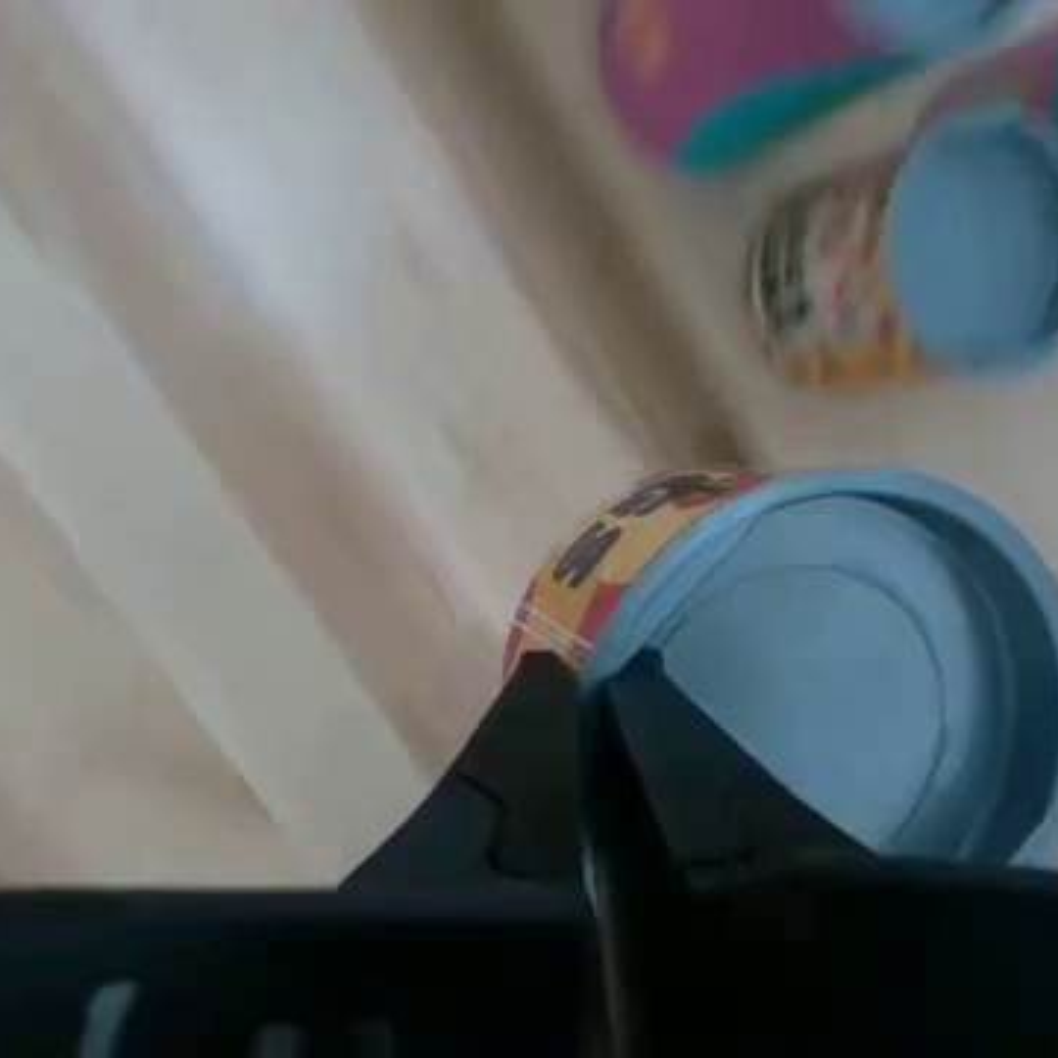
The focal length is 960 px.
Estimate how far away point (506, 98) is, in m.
0.293
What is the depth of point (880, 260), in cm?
22.6
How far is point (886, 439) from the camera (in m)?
0.291
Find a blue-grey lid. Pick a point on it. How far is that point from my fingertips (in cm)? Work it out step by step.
Where the fingertips would meet: pixel (558, 701), depth ≈ 10.9 cm
Blue-grey lid: pixel (994, 207), depth ≈ 23.2 cm
Forward = object depth − fingertip depth = 23.2 − 10.9 = 12.3 cm
Right of the fingertips ≈ 11.9 cm
Down from the fingertips ≈ -9.9 cm
Straight-line distance = √(forward² + right² + down²) = √(12.3² + 11.9² + (-9.9)²) = 19.8 cm
